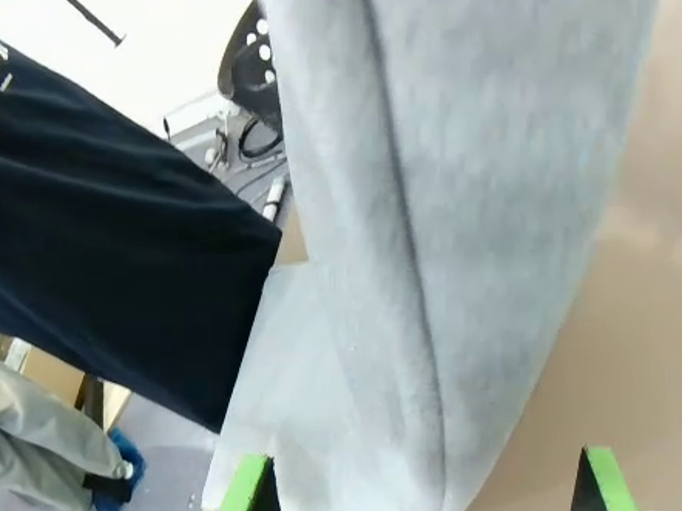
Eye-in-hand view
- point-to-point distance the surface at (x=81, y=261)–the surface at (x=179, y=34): 102cm
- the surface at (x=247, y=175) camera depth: 227cm
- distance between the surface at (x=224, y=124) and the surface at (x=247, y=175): 48cm
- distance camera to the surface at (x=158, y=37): 143cm
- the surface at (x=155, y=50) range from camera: 139cm
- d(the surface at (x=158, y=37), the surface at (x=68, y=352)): 117cm
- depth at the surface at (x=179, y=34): 133cm
